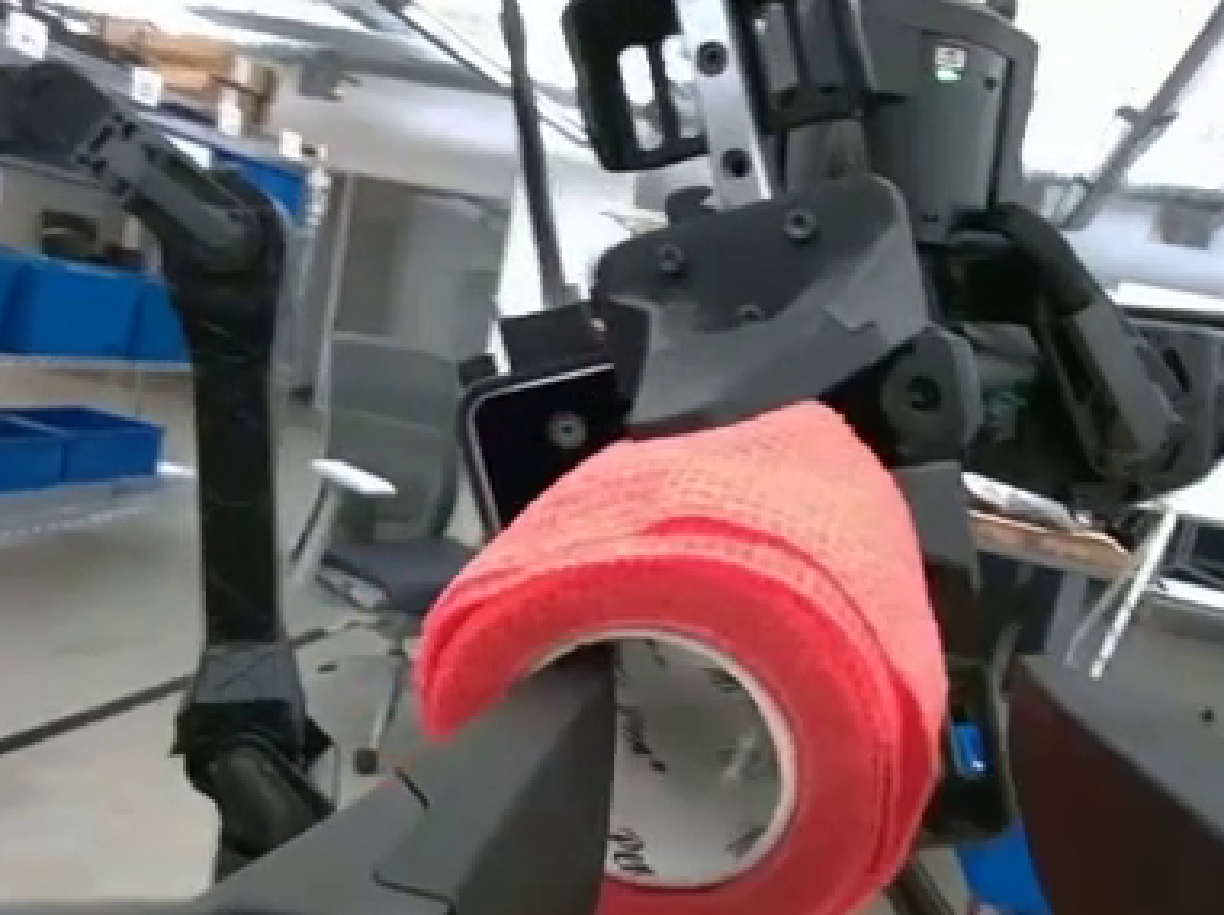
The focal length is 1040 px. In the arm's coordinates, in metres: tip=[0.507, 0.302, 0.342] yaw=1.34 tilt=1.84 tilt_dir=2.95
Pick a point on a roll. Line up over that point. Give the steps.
Roll: pixel (718, 656)
Going straight down, the gripper lands at: (822, 693)
Gap right in the picture ≈ -0.012 m
Gap up in the picture ≈ -0.014 m, ignoring height (the point only appears above the landing spot because of the viewpoint)
Picture right, in the arm's axes = (cos(yaw), sin(yaw)) = (cos(1.34), sin(1.34)) = (0.229, 0.973)
Picture up, in the arm's axes = (-sin(yaw), cos(yaw)) = (-0.973, 0.229)
Move = gap right × picture right + gap up × picture up = -0.012 × (0.229, 0.973) + (-0.014) × (-0.973, 0.229) = (0.011, -0.015) m
New position = tip + move = (0.507, 0.302) + (0.011, -0.015) = (0.518, 0.287) m
Length of the move = √(0.011² + (-0.015)²) = 0.019 m
Lined up already (within 0.02 m)? 0.019 < 0.02, so yes
